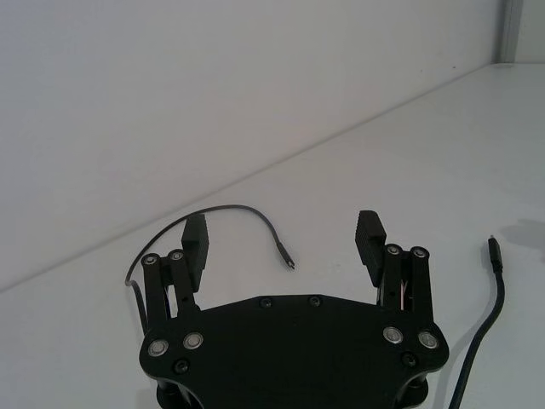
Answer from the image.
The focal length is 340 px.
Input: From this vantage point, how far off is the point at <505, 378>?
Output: approx. 22.2 centimeters
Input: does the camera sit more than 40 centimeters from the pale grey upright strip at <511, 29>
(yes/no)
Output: yes
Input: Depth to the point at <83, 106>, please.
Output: approx. 45.9 centimeters
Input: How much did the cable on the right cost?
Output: I can't tell what the cable cost from this photo.
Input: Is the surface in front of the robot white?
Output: Yes, it's white.
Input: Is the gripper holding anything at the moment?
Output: No, its jaws are open and nothing is held between them.
